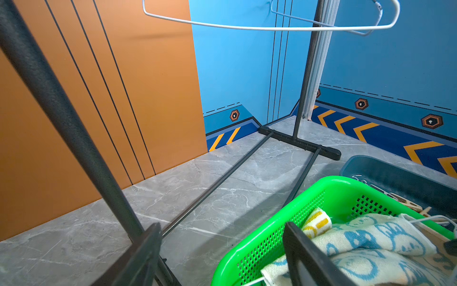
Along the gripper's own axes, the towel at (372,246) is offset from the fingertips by 22.5 centimetres right, 15.6 centimetres down and 8.6 centimetres forward.
